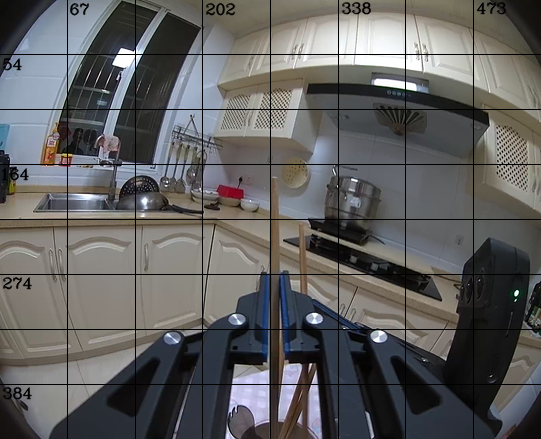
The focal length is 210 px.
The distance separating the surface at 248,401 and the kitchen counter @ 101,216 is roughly 810 mm.
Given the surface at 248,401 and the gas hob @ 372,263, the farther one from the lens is the gas hob @ 372,263.
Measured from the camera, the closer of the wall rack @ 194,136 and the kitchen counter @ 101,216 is the kitchen counter.
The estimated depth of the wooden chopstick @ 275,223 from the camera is 152 mm.
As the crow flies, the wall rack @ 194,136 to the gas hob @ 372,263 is 1451 mm.
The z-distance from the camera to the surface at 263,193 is 1648 mm.
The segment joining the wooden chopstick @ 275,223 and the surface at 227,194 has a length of 1517 mm.
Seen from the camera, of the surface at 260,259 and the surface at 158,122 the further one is the surface at 158,122.
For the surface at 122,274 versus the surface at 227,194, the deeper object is the surface at 227,194.
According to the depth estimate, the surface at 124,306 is 773 mm from the camera.
